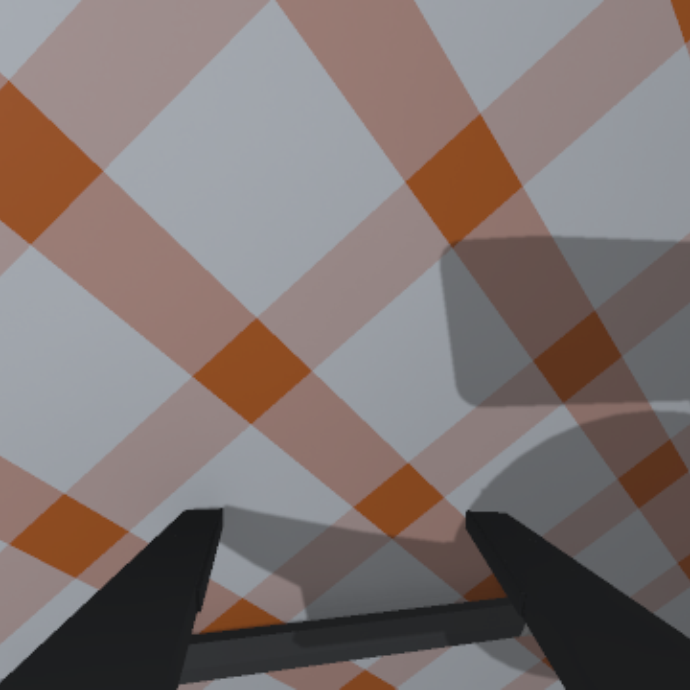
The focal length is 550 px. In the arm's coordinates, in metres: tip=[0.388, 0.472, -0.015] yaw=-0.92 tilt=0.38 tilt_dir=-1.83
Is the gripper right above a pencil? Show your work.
Pencil: pixel (347, 639)
Where the gripper would land: (332, 492)
Offset right in the image ≈ 0.002 m
Offset up in the image ≈ -0.038 m
Image right, in the arm's axes = (cos(yaw), sin(yaw)) = (cos(-0.92), sin(-0.92)) = (0.606, -0.796)
Image up, in the arm's axes = (-sin(yaw), cos(yaw)) = (0.796, 0.606)
Move = offset right · image right + offset up · image up = 0.002 · (0.606, -0.796) + (-0.038) · (0.796, 0.606) = (-0.029, -0.025) m
Goal = tip + move = (0.388, 0.472) + (-0.029, -0.025) = (0.359, 0.447) m
Distance to move = √((-0.029)² + (-0.025)²) = 0.038 m
Lined up (within 0.02 m)? 0.038 ≥ 0.02, so no
